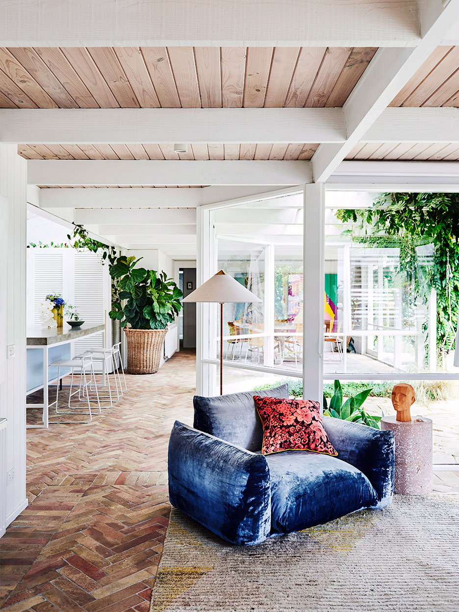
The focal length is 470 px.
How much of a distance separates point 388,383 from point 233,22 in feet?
9.93

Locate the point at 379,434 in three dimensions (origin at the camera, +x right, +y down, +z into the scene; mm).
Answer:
(931, 800, 2922)

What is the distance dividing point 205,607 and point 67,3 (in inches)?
95.7

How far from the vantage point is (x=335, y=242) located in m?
3.80

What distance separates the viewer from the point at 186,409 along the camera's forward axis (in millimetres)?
5613

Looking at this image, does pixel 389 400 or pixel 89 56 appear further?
pixel 389 400

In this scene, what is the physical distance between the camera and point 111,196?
4.66 m

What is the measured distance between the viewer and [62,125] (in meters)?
2.66

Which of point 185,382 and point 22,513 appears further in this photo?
point 185,382

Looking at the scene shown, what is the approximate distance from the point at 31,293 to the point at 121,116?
5.85 m

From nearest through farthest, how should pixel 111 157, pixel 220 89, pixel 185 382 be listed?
1. pixel 220 89
2. pixel 111 157
3. pixel 185 382

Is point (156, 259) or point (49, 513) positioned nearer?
point (49, 513)

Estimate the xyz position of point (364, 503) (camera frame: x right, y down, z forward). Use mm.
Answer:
(809, 1189, 2824)

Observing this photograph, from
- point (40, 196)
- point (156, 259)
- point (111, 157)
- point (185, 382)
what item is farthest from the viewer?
point (156, 259)

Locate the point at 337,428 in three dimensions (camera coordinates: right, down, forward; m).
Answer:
(0.71, 0.81, 3.12)

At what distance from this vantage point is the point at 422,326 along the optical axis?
3740 mm

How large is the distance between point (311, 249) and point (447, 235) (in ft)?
3.61

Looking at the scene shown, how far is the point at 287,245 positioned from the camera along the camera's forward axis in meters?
3.96

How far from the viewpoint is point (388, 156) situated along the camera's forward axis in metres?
3.59

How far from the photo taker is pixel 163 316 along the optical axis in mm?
7906

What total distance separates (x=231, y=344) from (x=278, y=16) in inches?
119

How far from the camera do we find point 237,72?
2199 mm

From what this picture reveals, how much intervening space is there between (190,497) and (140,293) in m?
5.30
